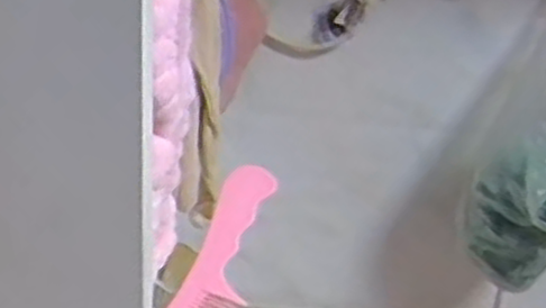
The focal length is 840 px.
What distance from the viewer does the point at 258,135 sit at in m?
1.077

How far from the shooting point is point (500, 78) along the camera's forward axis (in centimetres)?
101.5

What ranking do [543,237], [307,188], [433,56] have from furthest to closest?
[307,188] → [433,56] → [543,237]

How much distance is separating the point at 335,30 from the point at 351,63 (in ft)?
0.162

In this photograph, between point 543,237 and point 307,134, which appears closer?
point 543,237

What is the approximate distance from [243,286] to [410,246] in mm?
251

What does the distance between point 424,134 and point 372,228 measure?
157mm

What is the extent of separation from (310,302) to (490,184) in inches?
15.54

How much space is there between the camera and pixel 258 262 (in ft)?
3.939

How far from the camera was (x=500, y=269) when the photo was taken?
0.962 m

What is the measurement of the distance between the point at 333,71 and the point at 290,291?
36.0 cm

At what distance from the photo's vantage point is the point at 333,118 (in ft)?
3.526

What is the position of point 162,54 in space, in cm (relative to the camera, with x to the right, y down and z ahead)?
(-5.3, -4.8, 40.4)

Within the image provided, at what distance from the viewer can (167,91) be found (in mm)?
410

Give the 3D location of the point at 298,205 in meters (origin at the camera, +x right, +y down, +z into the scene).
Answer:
(0.034, 0.070, 1.141)

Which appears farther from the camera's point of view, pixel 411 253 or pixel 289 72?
pixel 411 253

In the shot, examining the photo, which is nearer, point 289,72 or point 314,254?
point 289,72

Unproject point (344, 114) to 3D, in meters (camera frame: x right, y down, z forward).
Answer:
(0.091, -0.051, 1.070)

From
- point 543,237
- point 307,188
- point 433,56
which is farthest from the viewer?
point 307,188

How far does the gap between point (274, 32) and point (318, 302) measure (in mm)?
432

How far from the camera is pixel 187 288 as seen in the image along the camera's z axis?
1.908ft

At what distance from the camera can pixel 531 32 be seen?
3.253ft

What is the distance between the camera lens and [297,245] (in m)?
1.176
